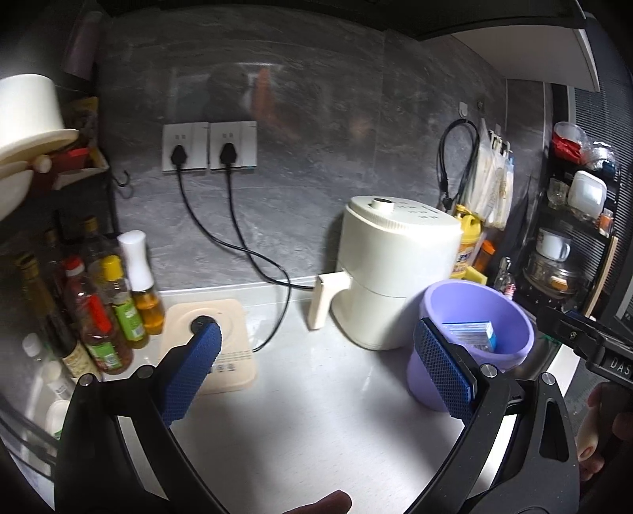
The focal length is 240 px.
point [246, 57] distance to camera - 32.2 cm
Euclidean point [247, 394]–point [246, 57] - 58.3 cm
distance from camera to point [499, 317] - 33.2 cm
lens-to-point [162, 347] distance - 34.9 cm
